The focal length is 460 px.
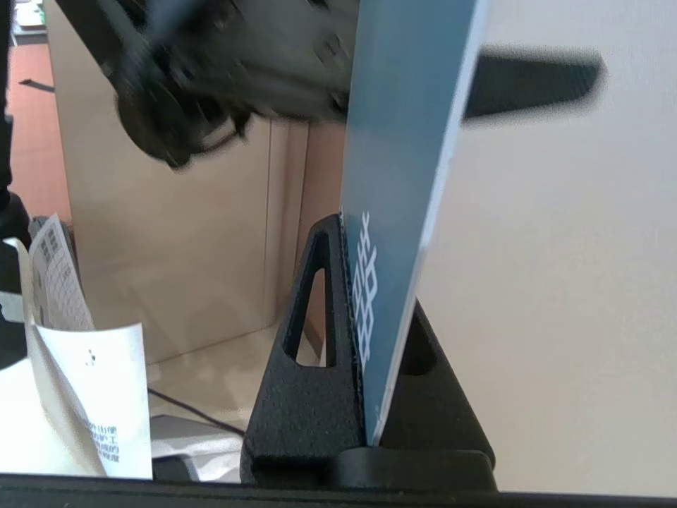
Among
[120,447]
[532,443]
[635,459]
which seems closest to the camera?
[120,447]

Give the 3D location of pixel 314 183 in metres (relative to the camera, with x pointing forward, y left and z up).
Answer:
(1.021, 0.058, 0.160)

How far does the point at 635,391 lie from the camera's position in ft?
1.290

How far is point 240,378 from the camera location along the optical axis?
3.572 ft

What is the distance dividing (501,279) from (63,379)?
394 millimetres

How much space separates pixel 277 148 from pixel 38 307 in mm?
685

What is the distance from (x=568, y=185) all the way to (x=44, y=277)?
42.2 centimetres

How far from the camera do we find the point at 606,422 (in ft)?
1.401

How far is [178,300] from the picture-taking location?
1.002m

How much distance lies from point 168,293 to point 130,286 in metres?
0.092

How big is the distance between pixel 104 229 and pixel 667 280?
2.667 feet

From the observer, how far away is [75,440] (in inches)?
9.80

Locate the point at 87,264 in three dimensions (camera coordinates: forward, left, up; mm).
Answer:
(821, 478, -21)

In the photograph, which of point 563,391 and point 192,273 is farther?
point 192,273

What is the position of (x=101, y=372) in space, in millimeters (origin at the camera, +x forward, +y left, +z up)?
(255, 140, -70)

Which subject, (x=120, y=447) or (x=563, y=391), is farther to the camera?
(x=563, y=391)

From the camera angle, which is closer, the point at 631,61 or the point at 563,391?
the point at 631,61

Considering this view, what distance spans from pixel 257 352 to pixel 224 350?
8.4 centimetres

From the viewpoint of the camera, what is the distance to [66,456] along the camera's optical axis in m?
0.236

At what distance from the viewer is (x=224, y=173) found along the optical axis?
2.873 feet

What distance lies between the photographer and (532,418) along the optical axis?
0.504 m

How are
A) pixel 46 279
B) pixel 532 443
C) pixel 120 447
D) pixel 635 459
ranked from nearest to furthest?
pixel 120 447 → pixel 46 279 → pixel 635 459 → pixel 532 443

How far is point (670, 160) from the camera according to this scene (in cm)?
31.9
